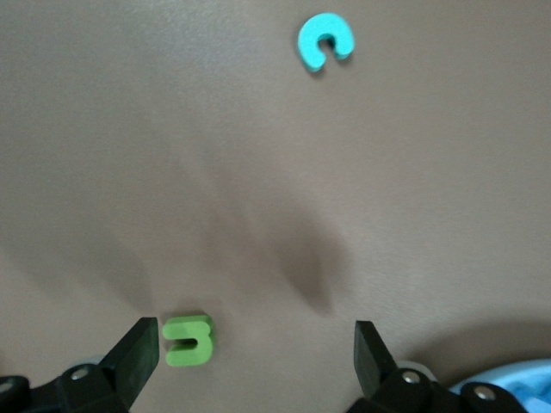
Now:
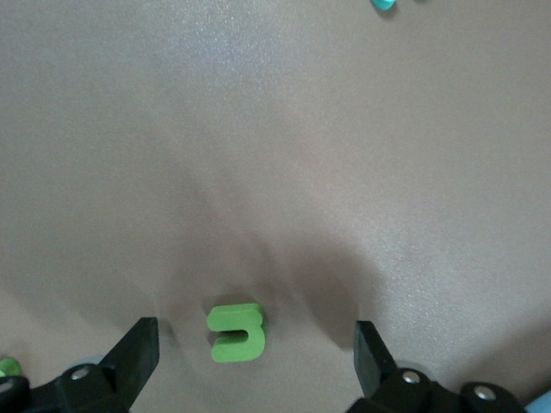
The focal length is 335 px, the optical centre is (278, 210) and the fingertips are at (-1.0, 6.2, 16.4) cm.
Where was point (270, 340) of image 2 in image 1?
[218, 347]
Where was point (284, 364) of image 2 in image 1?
[230, 367]
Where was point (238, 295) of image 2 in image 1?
[192, 307]
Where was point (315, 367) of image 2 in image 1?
[258, 370]
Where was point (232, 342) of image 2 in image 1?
[184, 348]
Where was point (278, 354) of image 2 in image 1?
[225, 359]
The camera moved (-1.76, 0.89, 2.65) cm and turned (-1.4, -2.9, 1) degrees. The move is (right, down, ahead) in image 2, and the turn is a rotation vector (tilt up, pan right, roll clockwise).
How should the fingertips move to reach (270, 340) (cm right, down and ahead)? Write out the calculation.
Match in image 1: (218, 347)
Lens distortion: small
With the camera's turn undone = (218, 347) rotated by (1.4, 2.9, -1) degrees = (238, 337)
Parallax in x = 238 - 270 = -32 px
Pixels from centre = 238 - 278 = -40 px
Depth = (focal length * move right - pixels from centre * move ahead) / parallax = (335 * (-1.76) - (-40) * 2.65) / (-32) = (-589.6 - (-106)) / (-32) = -483.6 / (-32) = 15.1 cm
Right of the camera = (x - centre x) * depth / focal length = (270 - 278) * 15.1 / 335 = -0.4 cm
Down from the camera = (y - centre y) * depth / focal length = (340 - 210) * 15.1 / 335 = 5.9 cm
From the fingertips = (right, down, depth) - fingertips = (-0.4, 5.9, 15.1) - (-1.0, 6.2, 16.4) = (0.6, -0.3, -1.3) cm
If I closed now, would that point be between the fingertips? yes
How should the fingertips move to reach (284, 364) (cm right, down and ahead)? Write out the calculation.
Match in image 1: (230, 367)
Lens distortion: small
With the camera's turn undone = (230, 367) rotated by (1.4, 2.9, -1) degrees = (250, 357)
Parallax in x = 250 - 284 = -34 px
Pixels from centre = 250 - 278 = -28 px
Depth = (focal length * move right - pixels from centre * move ahead) / parallax = (335 * (-1.76) - (-28) * 2.65) / (-34) = (-589.6 - (-74.2)) / (-34) = -515.4 / (-34) = 15.2 cm
Right of the camera = (x - centre x) * depth / focal length = (284 - 278) * 15.2 / 335 = 0.3 cm
Down from the camera = (y - centre y) * depth / focal length = (364 - 210) * 15.2 / 335 = 7.0 cm
From the fingertips = (right, down, depth) - fingertips = (0.3, 7.0, 15.2) - (-1.0, 6.2, 16.4) = (1.3, 0.8, -1.2) cm
If I closed now, would that point be between the fingertips? yes
